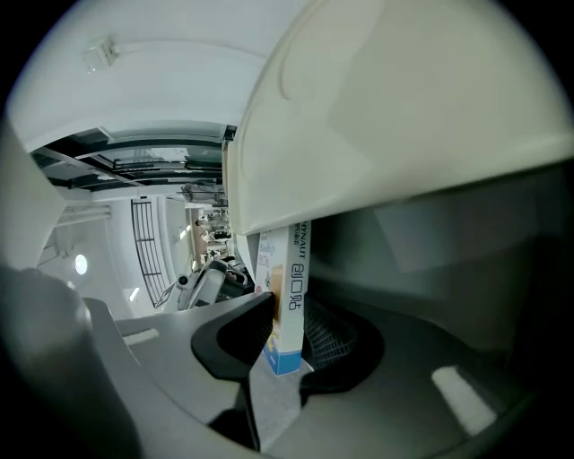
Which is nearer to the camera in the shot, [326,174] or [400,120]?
[400,120]

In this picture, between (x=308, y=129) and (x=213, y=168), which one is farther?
(x=213, y=168)

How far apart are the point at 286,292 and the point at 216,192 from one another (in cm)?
320.3

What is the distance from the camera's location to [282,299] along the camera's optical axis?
0.10 metres

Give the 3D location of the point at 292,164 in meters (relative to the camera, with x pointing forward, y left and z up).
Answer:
(0.071, 0.000, 0.034)

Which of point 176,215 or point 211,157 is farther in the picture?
point 176,215

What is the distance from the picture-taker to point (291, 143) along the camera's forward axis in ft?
0.23

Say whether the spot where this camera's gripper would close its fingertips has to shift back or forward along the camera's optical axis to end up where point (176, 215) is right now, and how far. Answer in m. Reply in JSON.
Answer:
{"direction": "forward", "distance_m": 2.754}

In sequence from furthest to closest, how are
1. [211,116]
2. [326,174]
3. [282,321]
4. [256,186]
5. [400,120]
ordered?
[211,116] > [256,186] > [282,321] > [326,174] > [400,120]

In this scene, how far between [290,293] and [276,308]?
0.02m

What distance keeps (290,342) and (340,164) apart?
12.7 cm

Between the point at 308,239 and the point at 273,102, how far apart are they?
0.370 ft

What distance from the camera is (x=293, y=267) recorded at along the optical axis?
102mm

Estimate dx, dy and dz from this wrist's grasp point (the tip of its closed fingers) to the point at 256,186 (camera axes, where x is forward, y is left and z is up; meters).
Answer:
(0.010, 0.025, 0.088)

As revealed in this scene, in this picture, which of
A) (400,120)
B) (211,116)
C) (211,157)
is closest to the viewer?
(400,120)

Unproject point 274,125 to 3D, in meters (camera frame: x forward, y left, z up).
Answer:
(0.084, 0.013, 0.073)

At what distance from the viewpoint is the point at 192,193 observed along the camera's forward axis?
247.3cm

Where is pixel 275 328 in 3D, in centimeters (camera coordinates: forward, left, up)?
(9.6, 1.4, -8.4)

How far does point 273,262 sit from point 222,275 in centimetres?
9.4

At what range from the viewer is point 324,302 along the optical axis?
3.23 inches

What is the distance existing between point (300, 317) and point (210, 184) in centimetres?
325.8

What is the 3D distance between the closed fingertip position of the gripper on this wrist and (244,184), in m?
0.12

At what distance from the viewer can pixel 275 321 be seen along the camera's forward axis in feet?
0.32

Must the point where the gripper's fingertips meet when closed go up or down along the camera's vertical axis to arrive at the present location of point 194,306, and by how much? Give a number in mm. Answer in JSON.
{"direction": "down", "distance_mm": 63}

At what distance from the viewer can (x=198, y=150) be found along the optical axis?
128.9 centimetres

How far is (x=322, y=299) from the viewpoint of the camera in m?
0.09

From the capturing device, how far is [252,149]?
12.4cm
